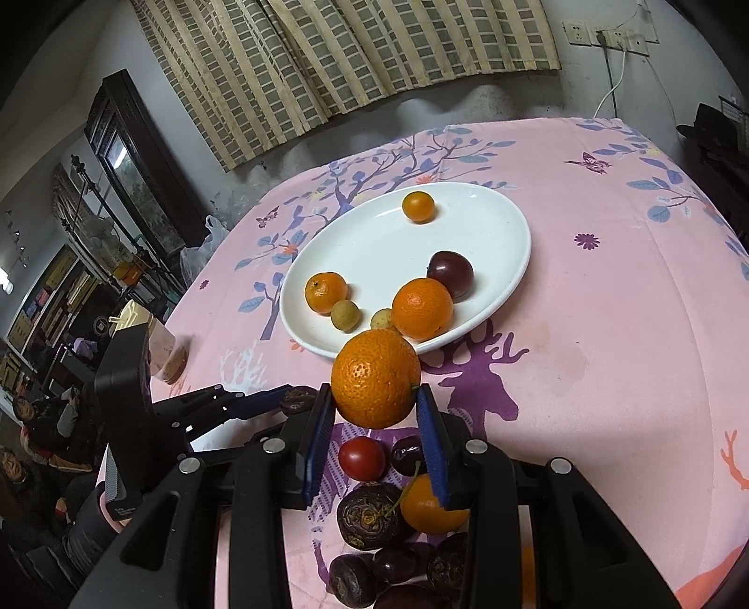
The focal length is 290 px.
For a two-finger grasp, how wide is the yellow-green fruit seen at (344, 315)? Give it in inches. Leave out the unit.

1.0

Tell me which of the tangerine seen at (326, 288) and the white plate seen at (373, 246) sits nearer to the lens.

tangerine

How much jaw opening does the orange seen at (375, 373) require? Give it in inches. Leave out the unit.

1.4

distance from camera to the yellow-green fruit seen at (344, 315)? Give it in inches. Leave out the unit.

9.6

How far away does the red tomato seen at (363, 459) sit from the point where this was shot? Give it in inches. Leave out the unit.

6.4

